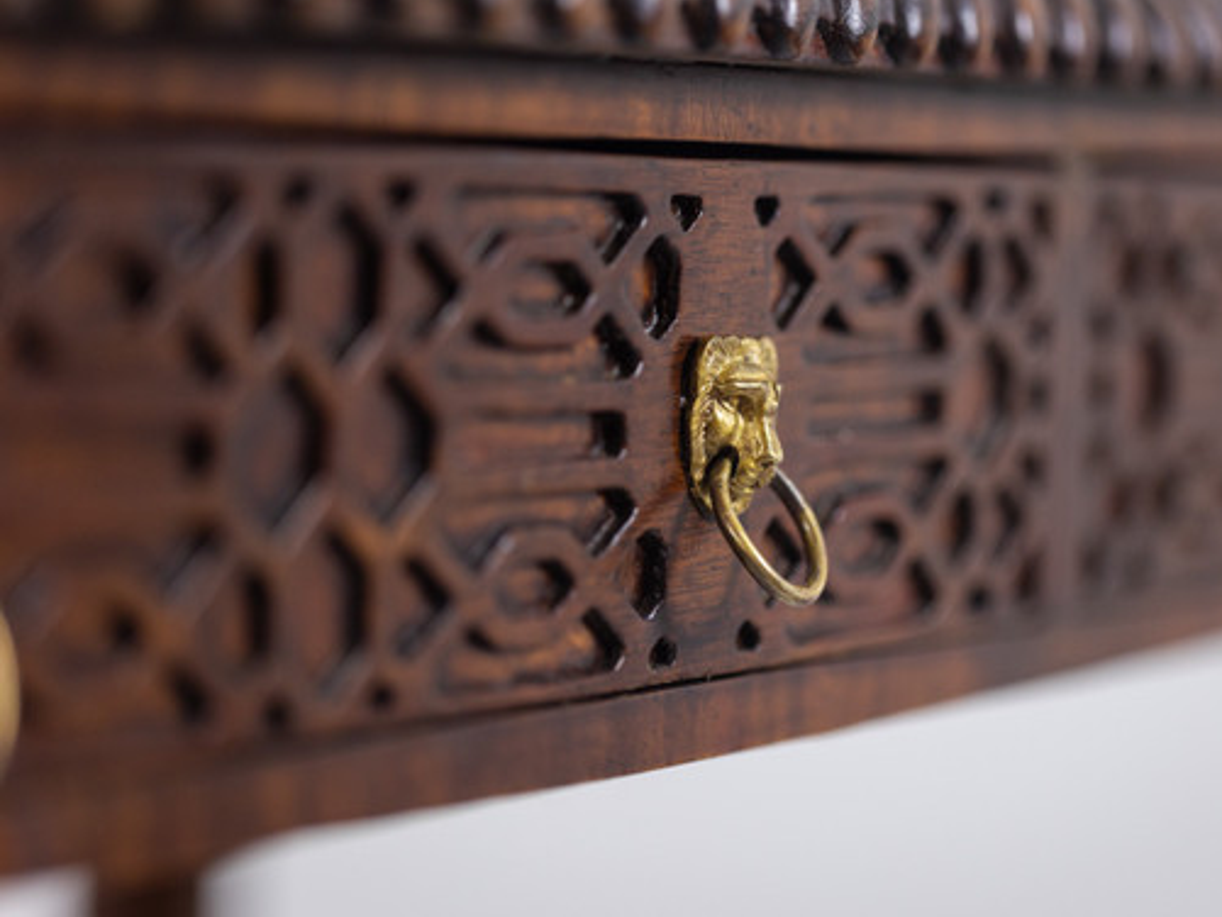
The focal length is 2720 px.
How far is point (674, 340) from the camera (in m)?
0.506
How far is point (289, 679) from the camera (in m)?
0.459
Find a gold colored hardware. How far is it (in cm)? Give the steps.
Position in the image: (745, 457)
Endpoints: (713, 337), (789, 603)
Size in pixels = √((789 − 713)² + (603 − 337)²) = 277 px
Actual size ≈ 5.2 cm
Depth = focal length × actual size / size in pixels = 2720 × 5.2 / 277 = 51.1 cm
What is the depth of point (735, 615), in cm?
52.6
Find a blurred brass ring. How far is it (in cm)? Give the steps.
Position in the image: (754, 554)
Endpoints: (713, 464), (818, 596)
Size in pixels = √((818 − 713)² + (596 − 464)²) = 169 px
Actual size ≈ 3.1 cm
Depth = focal length × actual size / size in pixels = 2720 × 3.1 / 169 = 49.9 cm
